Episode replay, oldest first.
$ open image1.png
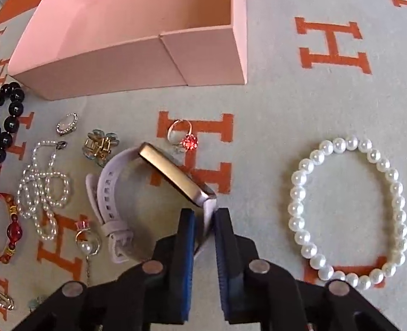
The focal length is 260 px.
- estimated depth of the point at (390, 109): 121 mm
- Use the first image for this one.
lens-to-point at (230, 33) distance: 104 mm
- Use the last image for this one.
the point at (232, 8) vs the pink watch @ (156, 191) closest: the point at (232, 8)
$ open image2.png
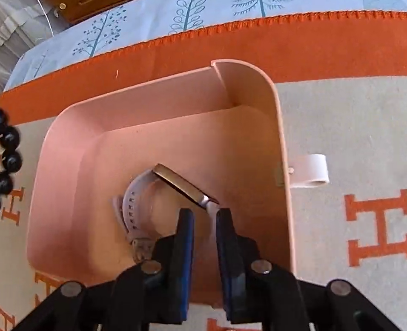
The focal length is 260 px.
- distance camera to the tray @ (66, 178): 200 mm
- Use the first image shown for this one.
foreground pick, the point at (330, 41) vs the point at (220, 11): the point at (330, 41)
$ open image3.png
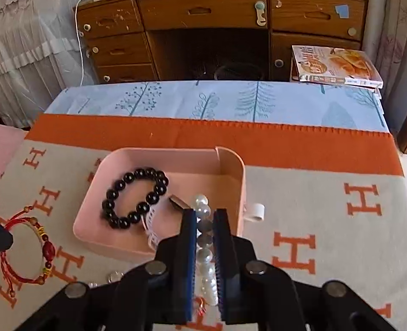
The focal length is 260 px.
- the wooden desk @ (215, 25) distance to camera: 855 mm
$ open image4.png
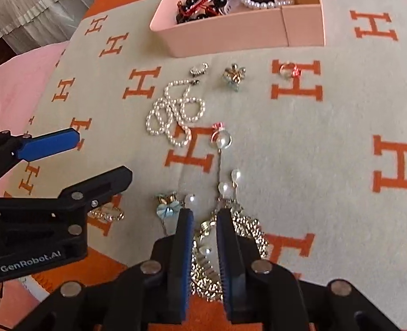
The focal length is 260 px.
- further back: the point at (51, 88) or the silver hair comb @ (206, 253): the point at (51, 88)
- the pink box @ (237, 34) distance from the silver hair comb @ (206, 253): 198 mm
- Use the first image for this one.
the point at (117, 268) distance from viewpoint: 139 mm
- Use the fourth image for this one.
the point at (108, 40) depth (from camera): 363 mm
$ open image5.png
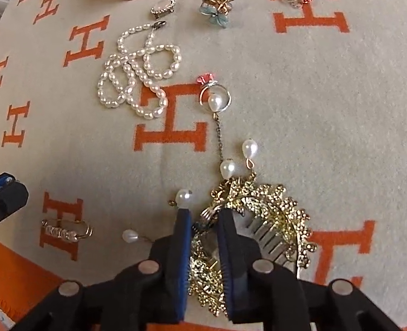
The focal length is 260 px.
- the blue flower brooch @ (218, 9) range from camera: 135 mm
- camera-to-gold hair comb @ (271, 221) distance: 122 mm
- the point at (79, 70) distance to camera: 182 mm
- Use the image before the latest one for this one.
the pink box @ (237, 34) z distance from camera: 226 mm
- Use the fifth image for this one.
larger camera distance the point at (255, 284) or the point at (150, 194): the point at (150, 194)
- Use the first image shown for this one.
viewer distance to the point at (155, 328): 125 mm
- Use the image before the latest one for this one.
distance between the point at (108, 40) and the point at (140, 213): 294 mm
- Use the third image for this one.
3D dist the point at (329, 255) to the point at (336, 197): 73 mm
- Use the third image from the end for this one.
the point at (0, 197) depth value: 362 mm
